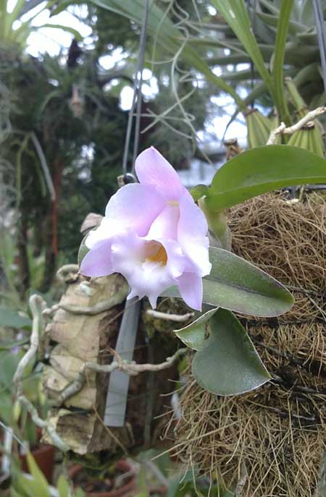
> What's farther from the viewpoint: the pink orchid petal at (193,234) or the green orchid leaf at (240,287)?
the green orchid leaf
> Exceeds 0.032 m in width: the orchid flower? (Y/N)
Y
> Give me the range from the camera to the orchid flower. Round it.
0.43 m
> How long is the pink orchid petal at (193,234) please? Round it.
0.05 m
